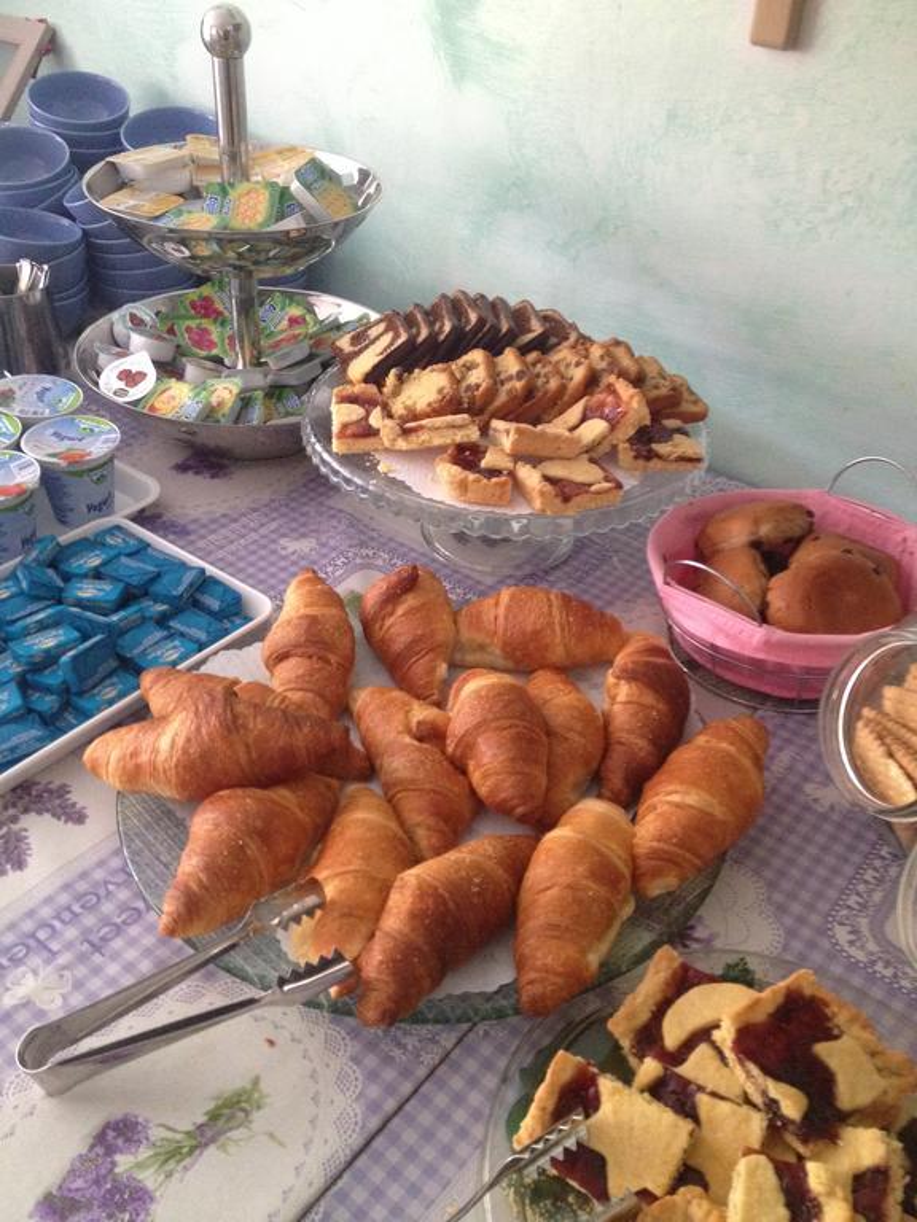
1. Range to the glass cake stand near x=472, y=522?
104.6 cm
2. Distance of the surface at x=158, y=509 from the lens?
120.0 cm
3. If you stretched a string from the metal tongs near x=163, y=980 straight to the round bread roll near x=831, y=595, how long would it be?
46.0 cm
